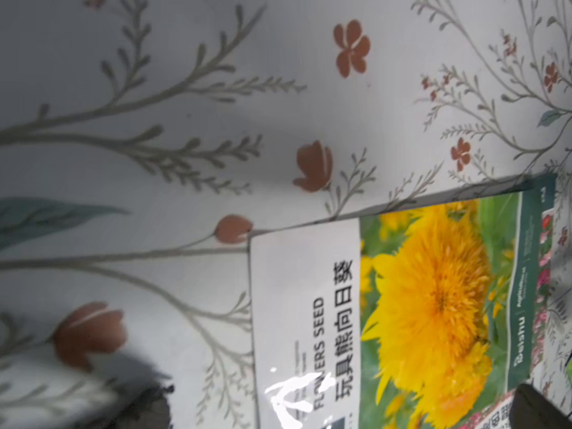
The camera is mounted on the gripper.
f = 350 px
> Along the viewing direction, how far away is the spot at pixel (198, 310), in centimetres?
Maybe 10.4 centimetres.
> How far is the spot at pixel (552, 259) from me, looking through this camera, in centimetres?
Looks like 21.8 centimetres.
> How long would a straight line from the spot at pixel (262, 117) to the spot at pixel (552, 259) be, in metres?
approx 0.230 metres
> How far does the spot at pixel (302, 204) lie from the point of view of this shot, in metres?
It's roughly 0.115 metres from the lens.
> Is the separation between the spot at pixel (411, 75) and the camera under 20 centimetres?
yes
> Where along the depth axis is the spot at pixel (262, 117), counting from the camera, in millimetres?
I'd say 104 millimetres.
